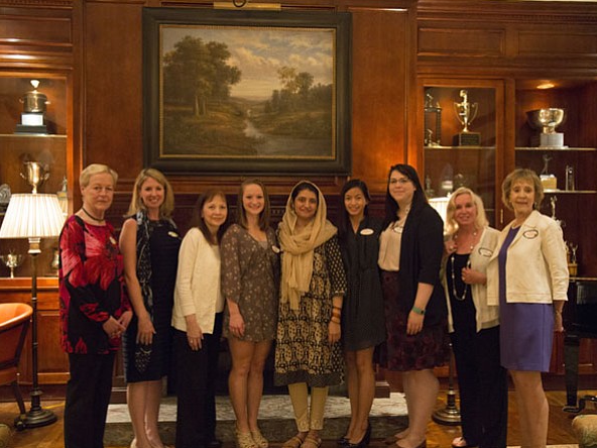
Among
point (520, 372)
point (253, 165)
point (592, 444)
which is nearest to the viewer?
point (592, 444)

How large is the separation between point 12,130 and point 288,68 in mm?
2288

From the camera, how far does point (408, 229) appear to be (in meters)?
3.37

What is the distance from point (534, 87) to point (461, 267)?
2.52 metres

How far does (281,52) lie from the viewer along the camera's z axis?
428 cm

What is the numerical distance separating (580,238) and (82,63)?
4.22 meters

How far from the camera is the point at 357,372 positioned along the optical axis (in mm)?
3476

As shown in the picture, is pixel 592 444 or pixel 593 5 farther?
pixel 593 5

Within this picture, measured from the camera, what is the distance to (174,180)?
4.19m

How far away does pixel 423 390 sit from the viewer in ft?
11.3

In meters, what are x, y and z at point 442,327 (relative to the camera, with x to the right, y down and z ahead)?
(0.83, 0.60, 3.50)

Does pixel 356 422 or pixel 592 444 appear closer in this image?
pixel 592 444

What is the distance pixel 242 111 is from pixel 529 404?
103 inches

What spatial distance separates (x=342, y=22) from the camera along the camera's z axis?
426 cm

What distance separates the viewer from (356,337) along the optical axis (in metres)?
3.40

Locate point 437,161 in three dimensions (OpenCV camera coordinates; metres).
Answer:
(1.17, -0.52, 5.09)

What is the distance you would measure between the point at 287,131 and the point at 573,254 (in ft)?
9.01

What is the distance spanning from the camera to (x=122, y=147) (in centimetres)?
414

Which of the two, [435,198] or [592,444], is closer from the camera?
[592,444]

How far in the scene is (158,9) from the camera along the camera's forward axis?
414cm

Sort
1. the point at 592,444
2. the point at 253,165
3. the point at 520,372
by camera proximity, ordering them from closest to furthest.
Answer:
the point at 592,444 → the point at 520,372 → the point at 253,165

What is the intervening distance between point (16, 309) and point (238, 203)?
1.90m

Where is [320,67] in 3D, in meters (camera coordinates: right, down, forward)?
(0.15, -1.11, 4.28)
